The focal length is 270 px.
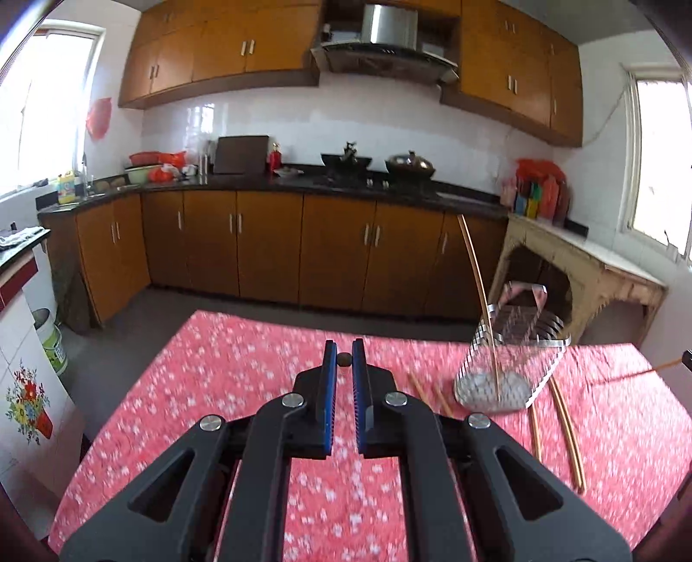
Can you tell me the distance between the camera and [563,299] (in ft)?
3.567

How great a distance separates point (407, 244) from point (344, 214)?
36.2cm

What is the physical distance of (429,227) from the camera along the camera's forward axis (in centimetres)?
131.8

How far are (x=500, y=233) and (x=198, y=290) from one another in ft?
6.089

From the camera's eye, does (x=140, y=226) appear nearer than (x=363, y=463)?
No

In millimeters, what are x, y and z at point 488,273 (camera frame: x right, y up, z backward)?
(841, 42, -1411)

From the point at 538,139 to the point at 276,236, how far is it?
83.45 inches

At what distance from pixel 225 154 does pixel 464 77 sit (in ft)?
5.417

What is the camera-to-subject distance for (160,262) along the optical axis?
145.3 centimetres

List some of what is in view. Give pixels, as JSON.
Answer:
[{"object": "wire utensil holder", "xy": [510, 359]}, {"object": "bamboo chopstick", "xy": [345, 359]}]

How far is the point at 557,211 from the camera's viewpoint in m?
1.394

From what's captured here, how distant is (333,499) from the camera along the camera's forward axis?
0.615 feet

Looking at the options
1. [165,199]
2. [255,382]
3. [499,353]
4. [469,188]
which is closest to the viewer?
[499,353]

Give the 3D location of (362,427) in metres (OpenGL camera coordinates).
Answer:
(0.005, -0.044, -0.071)

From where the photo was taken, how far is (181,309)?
1.367 metres

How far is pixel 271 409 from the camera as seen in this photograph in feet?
0.236

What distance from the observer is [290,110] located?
1.543 m

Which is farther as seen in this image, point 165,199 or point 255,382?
point 165,199
